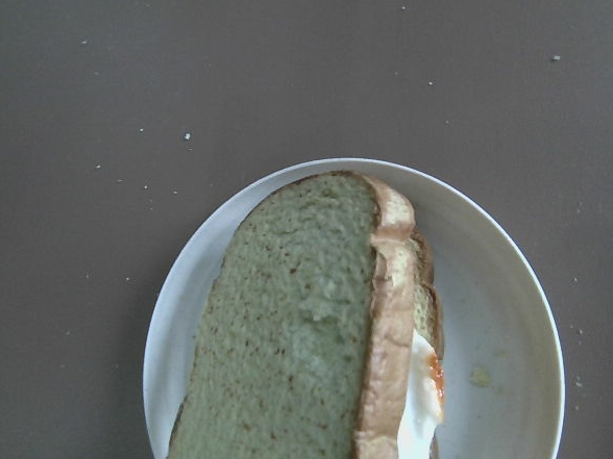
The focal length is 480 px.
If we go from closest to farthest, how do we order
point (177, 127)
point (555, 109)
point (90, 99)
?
point (555, 109) → point (177, 127) → point (90, 99)

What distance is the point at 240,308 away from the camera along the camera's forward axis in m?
0.196

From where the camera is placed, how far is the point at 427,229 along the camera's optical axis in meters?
0.234

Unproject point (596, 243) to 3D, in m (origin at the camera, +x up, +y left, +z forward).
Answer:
(-0.006, -0.132, 0.217)

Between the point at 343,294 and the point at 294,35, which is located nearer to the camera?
the point at 343,294

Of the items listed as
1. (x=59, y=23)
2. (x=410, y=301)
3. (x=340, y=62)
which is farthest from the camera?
(x=59, y=23)

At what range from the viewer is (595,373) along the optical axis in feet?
0.673

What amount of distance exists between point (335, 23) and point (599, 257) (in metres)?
0.198

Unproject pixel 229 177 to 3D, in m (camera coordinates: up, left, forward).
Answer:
(0.032, 0.047, 0.299)

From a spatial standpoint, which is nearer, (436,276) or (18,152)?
(436,276)

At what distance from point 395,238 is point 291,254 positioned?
1.68 inches

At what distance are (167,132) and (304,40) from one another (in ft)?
0.358

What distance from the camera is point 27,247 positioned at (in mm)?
348

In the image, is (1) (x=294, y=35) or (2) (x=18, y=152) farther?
(2) (x=18, y=152)

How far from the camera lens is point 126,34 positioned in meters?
0.362

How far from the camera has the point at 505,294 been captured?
21.3cm

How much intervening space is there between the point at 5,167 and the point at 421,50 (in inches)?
12.65

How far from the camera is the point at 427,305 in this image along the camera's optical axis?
211mm

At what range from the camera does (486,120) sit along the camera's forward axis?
0.818ft

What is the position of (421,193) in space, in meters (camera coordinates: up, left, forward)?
(0.017, -0.054, 0.228)

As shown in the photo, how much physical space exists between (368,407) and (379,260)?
0.045m

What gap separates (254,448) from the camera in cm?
16.6

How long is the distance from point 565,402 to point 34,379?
0.312m
